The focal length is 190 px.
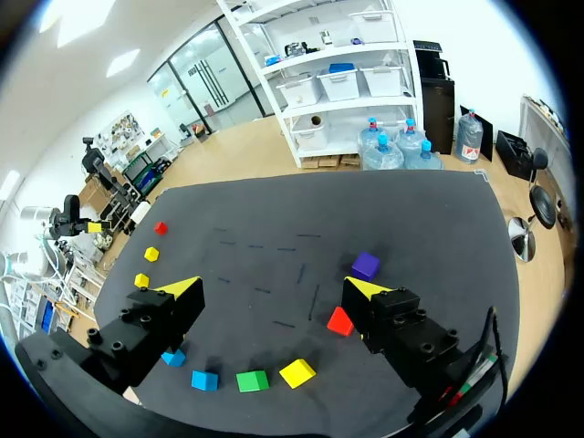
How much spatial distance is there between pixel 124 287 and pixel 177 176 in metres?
3.113

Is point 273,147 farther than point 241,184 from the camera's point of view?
Yes

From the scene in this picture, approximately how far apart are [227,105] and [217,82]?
1.798 ft

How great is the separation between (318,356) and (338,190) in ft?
1.022

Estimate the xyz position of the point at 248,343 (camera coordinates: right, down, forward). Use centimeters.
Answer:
(-4.7, 20.2, 24.4)

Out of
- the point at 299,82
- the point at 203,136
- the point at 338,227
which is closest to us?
the point at 338,227

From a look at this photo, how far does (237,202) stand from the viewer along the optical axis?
19.57 inches

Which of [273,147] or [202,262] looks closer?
[202,262]

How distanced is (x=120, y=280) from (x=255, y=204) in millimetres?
573

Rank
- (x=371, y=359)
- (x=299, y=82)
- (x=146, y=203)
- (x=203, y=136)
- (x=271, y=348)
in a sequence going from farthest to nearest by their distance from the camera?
(x=203, y=136)
(x=146, y=203)
(x=299, y=82)
(x=271, y=348)
(x=371, y=359)

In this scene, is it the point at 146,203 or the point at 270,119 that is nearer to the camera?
the point at 146,203

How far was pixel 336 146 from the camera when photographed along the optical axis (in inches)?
59.89

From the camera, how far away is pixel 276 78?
2386 millimetres

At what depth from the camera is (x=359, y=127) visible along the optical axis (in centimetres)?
153.5

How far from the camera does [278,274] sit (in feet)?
1.029

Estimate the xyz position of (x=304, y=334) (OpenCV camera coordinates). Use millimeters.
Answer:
(35, 171, 229)

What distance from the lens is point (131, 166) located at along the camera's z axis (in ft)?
10.629

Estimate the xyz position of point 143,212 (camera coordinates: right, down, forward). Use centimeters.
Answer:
(-188.0, -0.3, 220.3)

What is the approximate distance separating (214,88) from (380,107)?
10.272 ft

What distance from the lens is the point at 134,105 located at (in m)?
3.019

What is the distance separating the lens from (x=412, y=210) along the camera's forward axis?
0.941ft

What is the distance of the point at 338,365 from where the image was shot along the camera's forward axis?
0.595ft

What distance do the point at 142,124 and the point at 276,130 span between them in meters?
3.315
